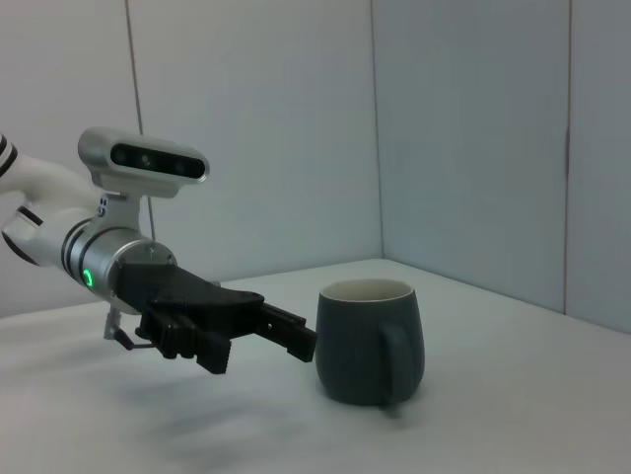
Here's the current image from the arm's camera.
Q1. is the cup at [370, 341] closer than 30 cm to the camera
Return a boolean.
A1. False

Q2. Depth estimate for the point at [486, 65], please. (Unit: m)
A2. 0.751 m.

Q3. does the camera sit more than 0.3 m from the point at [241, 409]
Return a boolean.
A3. True

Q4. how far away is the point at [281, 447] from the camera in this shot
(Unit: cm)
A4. 43.2 cm.

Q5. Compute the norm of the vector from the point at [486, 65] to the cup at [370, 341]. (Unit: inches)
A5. 17.2 in.

